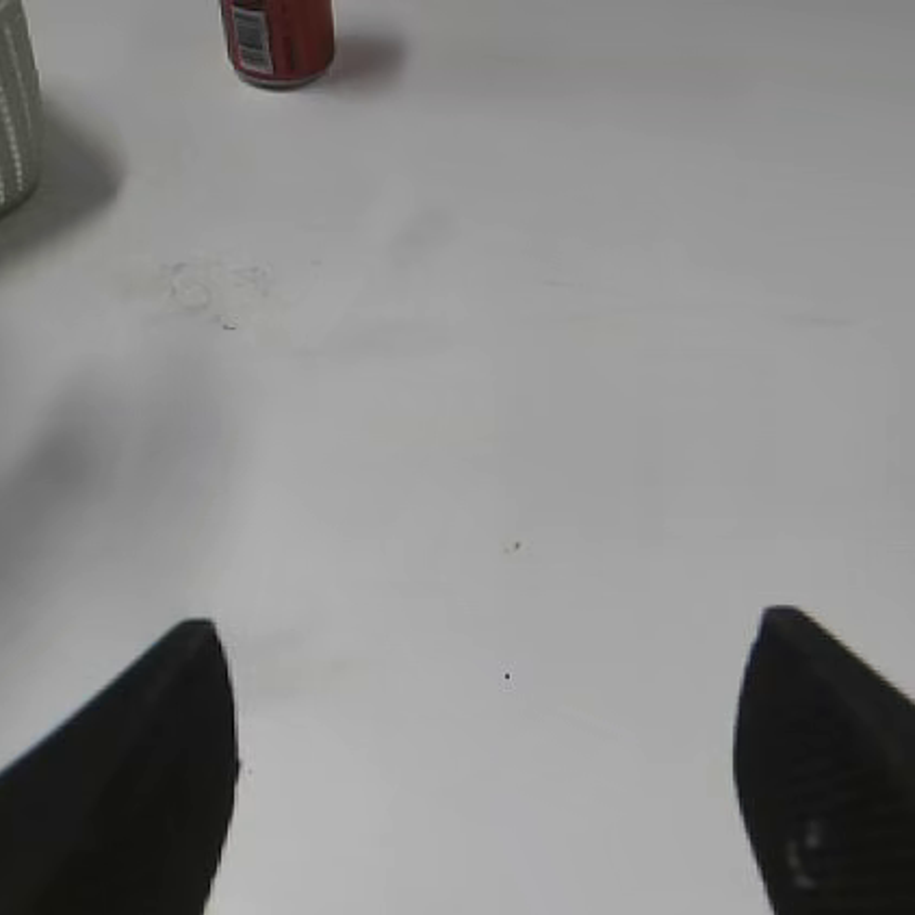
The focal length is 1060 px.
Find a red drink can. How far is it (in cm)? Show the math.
Pixel: (276, 33)
Opposite edges: (226, 45), (334, 45)
Apparent size = 334 - 226 = 108 px
True size ≈ 5.5 cm
Depth = focal length × true size / apparent size = 1060 × 5.5 / 108 = 54.0 cm
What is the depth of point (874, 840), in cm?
8.6
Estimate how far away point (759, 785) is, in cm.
11.3
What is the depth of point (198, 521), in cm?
39.1
